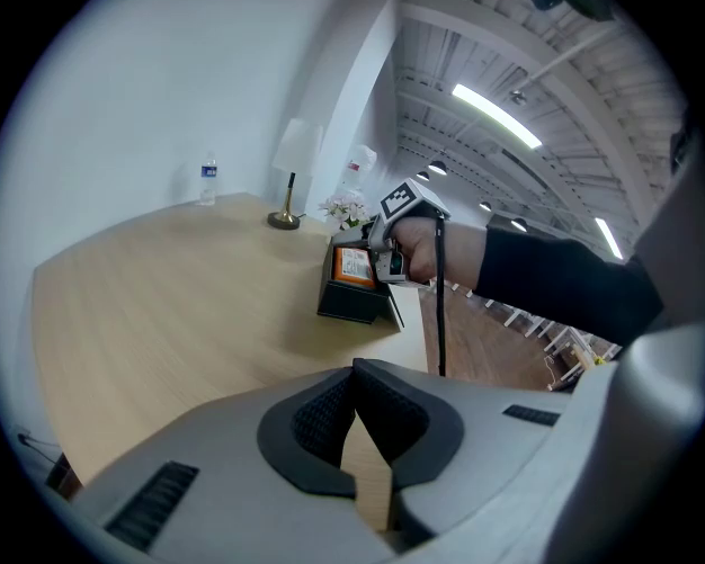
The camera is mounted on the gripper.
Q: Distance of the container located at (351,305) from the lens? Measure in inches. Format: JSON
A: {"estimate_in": 12.9}
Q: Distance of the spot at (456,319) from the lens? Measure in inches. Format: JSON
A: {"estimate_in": 93.4}
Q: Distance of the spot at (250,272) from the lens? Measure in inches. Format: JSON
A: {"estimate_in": 14.1}
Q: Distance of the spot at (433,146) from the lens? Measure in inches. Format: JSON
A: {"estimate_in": 159.1}
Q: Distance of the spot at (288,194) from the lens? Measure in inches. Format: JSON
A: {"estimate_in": 22.4}
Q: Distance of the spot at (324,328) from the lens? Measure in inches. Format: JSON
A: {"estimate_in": 12.5}
